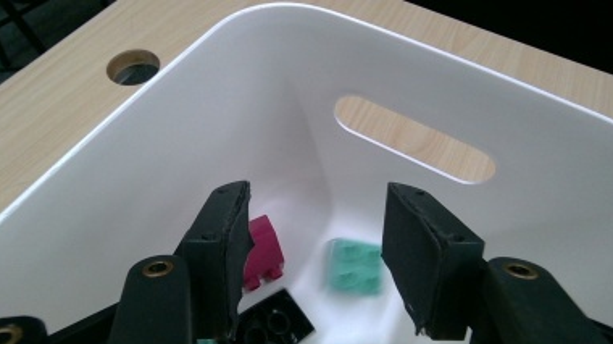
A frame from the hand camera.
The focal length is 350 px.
Looking at the light green brick at (355,265) and the black brick at (270,331), the one further back is the light green brick.
The true width of the light green brick at (355,265) is 3.7 cm.
Of the magenta brick at (263,251) and the bin, the more remote from the camera is the magenta brick.
